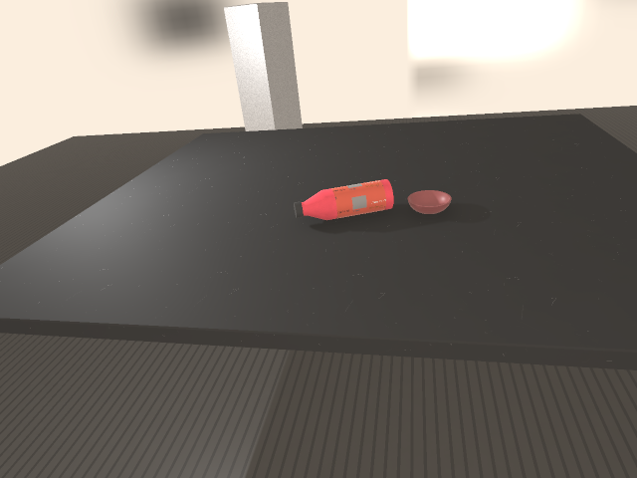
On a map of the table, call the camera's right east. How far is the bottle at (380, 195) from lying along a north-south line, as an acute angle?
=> ~81 degrees
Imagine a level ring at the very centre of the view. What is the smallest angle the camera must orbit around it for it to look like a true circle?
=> ~62 degrees
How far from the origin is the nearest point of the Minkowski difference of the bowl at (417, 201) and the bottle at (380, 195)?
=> ~2.7 centimetres
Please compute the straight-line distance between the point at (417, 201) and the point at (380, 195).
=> ~8.5 centimetres
